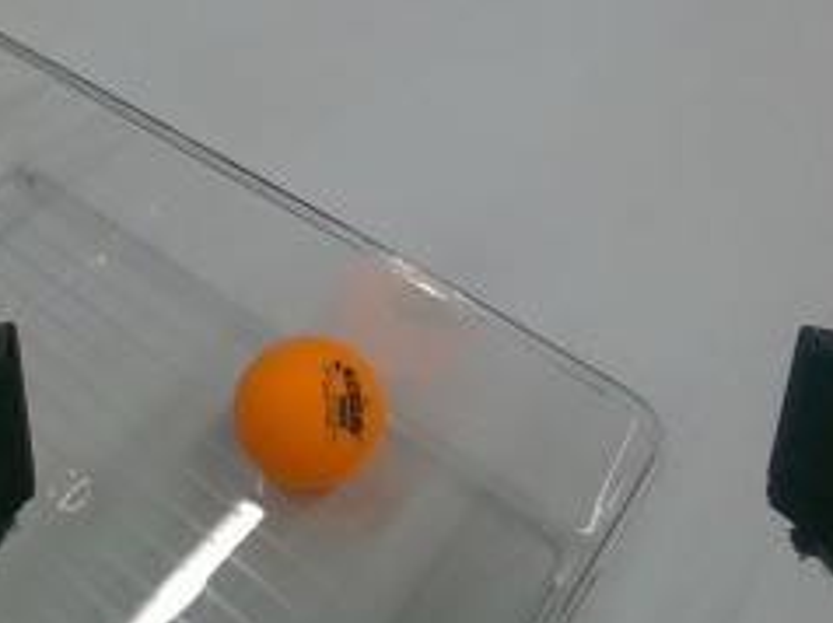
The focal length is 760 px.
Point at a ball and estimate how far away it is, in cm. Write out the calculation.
Position in the image: (309, 414)
Edges: (308, 337), (308, 491)
Span in the image = 491 - 337 = 154 px
True span ~ 4.0 cm
Distance = focal length * true span / span in the image = 760 * 4.0 / 154 = 19.7 cm
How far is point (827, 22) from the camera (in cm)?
31.0
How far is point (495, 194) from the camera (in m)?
0.280
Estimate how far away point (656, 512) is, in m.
0.211
